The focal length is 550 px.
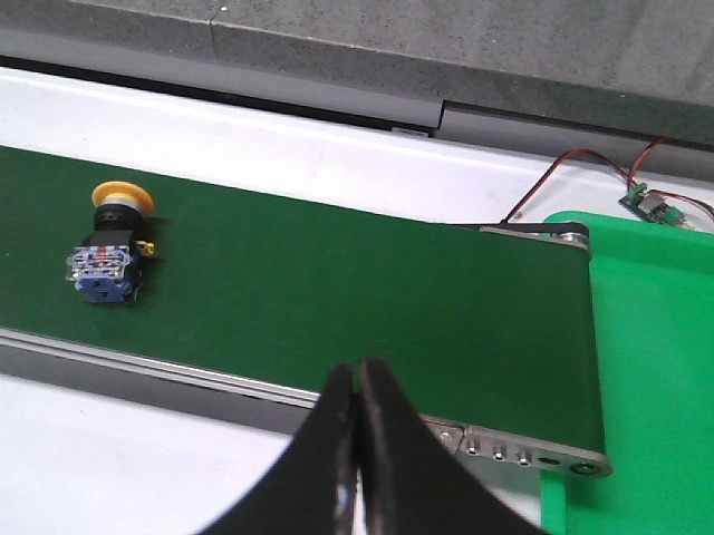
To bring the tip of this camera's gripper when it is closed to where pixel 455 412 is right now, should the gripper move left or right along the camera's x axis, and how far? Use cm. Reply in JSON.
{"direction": "right", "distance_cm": 5.4}

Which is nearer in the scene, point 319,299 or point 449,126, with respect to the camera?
point 319,299

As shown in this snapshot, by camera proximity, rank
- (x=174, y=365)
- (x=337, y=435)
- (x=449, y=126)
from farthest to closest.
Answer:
(x=449, y=126), (x=174, y=365), (x=337, y=435)

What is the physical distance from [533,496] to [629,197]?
300 mm

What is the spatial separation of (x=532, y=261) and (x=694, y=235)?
174mm

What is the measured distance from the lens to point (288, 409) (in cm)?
32.7

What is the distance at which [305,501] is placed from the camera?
6.6cm

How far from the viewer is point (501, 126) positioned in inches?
21.64

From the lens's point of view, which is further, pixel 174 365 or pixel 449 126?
pixel 449 126

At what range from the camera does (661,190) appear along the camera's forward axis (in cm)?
53.2

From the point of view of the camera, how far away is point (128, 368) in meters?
0.33

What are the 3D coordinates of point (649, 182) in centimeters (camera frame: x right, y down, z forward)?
(28.8, -7.0, 53.9)

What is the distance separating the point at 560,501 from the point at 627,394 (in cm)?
11.3

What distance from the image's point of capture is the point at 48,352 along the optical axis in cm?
32.8

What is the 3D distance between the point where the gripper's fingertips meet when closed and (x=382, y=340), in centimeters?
22.0

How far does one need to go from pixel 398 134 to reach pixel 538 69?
146 millimetres

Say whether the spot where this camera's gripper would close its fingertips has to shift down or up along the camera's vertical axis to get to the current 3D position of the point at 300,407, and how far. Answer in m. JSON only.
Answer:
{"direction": "down", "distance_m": 0.057}

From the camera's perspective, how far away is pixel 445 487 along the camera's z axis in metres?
0.07

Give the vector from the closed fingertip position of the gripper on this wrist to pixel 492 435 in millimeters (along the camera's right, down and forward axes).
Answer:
(73, 66, 184)

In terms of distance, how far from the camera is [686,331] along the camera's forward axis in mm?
429

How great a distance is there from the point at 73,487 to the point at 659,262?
0.47 m

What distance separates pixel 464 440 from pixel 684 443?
174mm

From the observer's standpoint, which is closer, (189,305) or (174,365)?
(174,365)

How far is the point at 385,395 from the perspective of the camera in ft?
0.31

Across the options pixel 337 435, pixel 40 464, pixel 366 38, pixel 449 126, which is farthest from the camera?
pixel 449 126

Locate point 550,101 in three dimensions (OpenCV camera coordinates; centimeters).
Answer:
(17.7, -13.7, 49.6)

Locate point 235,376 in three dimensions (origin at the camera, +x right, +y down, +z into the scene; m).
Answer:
(-0.068, 0.070, 0.316)
